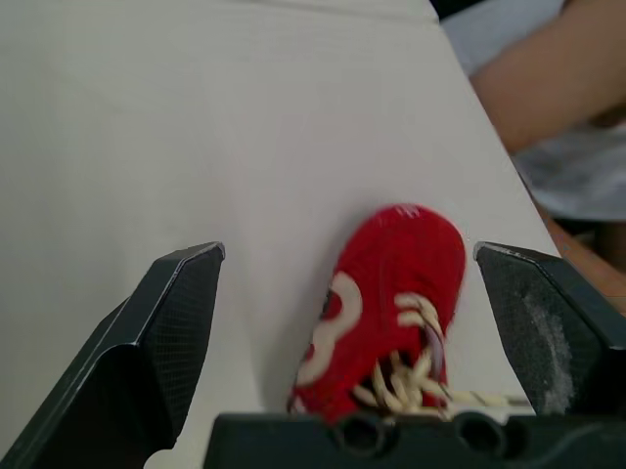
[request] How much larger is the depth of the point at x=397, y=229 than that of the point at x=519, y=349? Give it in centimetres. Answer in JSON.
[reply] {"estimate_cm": 13.4}
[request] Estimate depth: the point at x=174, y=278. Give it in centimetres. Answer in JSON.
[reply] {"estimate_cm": 7.2}
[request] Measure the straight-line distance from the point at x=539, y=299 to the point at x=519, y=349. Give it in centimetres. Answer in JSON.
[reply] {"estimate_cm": 1.4}
